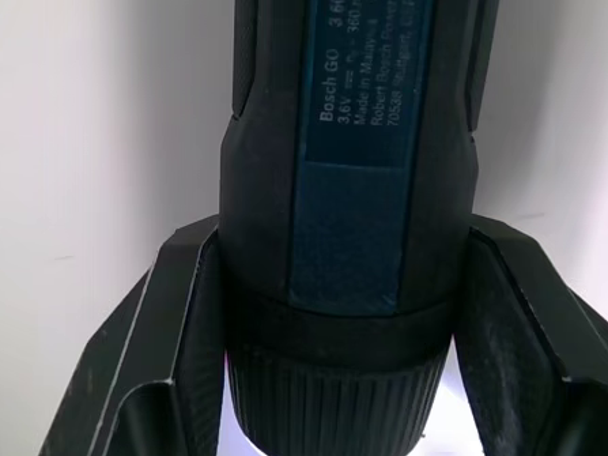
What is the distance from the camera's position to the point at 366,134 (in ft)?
0.212

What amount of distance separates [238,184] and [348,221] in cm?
1.6

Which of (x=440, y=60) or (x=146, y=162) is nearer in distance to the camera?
(x=440, y=60)

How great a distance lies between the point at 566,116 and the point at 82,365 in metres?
0.088

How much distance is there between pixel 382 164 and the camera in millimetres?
66

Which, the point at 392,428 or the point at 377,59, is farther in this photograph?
the point at 392,428

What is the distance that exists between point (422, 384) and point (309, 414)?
18mm

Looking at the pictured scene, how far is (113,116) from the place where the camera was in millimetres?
101

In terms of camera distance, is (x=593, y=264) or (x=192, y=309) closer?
(x=192, y=309)

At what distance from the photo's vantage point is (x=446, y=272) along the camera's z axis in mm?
76

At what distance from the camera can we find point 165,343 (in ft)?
0.207

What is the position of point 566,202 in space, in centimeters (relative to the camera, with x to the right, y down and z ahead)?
(5.0, -0.5, 10.4)

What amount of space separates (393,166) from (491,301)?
2.3cm

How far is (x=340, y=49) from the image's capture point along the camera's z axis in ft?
0.201

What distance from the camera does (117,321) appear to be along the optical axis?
0.066 metres

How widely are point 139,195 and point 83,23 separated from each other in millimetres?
34

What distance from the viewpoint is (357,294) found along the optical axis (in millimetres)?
74

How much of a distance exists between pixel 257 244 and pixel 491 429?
0.041 meters

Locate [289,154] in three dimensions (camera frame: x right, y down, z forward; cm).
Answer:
(-0.2, -0.9, 6.7)

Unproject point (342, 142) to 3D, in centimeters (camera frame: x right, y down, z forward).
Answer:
(0.5, -1.1, 6.5)

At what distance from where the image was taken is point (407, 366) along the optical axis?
8.1 cm
